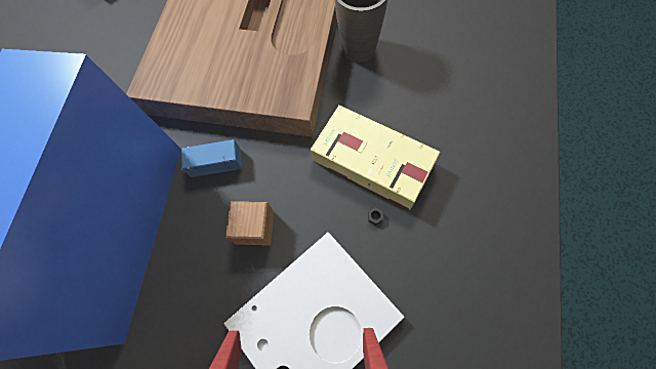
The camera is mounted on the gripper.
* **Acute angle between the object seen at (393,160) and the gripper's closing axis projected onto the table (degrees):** 31
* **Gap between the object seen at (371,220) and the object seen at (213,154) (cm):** 13
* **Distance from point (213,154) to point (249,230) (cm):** 9
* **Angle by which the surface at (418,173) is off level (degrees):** 0
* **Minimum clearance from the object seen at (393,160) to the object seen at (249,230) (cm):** 6
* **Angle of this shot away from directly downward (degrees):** 21
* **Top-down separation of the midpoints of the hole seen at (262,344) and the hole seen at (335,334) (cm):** 6
